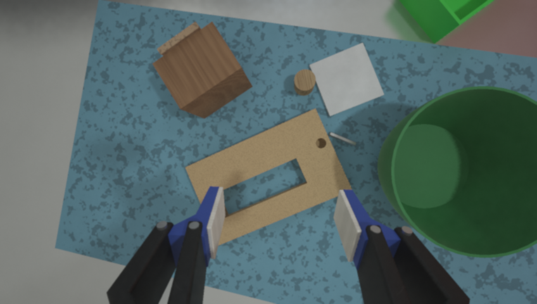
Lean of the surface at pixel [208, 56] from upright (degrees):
90
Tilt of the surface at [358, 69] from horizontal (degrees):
0
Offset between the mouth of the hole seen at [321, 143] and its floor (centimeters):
1.5
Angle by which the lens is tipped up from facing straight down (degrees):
6
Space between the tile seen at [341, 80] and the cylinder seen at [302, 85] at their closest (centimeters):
0.3
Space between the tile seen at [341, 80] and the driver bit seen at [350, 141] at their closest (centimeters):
2.2
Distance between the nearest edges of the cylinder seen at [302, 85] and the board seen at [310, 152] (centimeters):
2.5
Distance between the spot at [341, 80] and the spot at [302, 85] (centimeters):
6.0
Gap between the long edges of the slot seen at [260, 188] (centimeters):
3.7
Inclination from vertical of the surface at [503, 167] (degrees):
16
